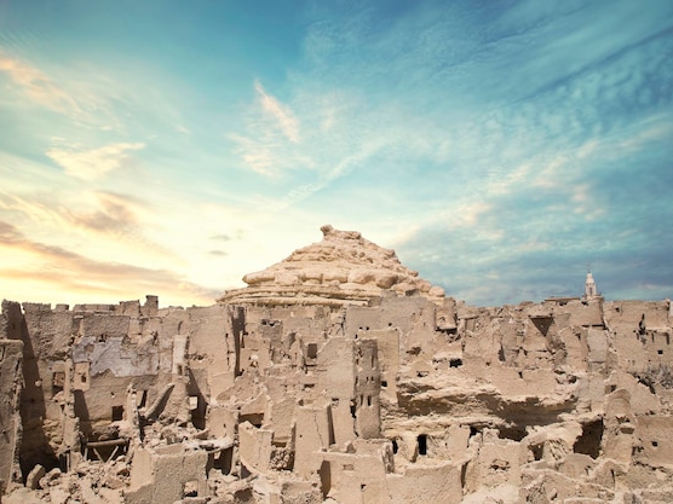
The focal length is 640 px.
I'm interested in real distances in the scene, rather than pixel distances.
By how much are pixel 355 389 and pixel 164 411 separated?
280 inches

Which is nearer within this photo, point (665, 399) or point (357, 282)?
point (665, 399)

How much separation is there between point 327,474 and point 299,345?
7.57 meters

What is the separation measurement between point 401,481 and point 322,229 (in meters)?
37.4

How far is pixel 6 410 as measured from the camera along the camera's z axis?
1951 cm

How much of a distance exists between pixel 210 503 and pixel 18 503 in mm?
5216

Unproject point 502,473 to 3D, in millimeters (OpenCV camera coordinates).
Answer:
(5229, 6963, 19955)

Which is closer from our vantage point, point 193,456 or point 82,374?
point 193,456

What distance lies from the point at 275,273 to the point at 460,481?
29.6m

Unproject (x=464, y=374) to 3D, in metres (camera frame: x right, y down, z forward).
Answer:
(4.92, 4.71, 24.48)

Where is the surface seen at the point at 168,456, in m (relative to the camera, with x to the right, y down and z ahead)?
(-4.61, 5.63, 17.57)

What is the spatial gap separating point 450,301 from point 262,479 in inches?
663

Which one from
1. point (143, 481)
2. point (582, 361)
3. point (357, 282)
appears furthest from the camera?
point (357, 282)

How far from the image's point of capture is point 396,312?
30125 mm

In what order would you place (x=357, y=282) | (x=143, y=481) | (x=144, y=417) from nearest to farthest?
(x=143, y=481), (x=144, y=417), (x=357, y=282)

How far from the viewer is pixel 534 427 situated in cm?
2292

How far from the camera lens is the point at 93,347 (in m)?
23.2

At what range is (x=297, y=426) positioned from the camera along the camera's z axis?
74.0 ft

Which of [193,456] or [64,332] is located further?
[64,332]

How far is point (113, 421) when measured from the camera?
2232 cm

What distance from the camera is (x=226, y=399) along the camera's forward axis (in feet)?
83.5

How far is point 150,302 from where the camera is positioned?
3217 cm

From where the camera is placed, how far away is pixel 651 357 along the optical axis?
3050 centimetres
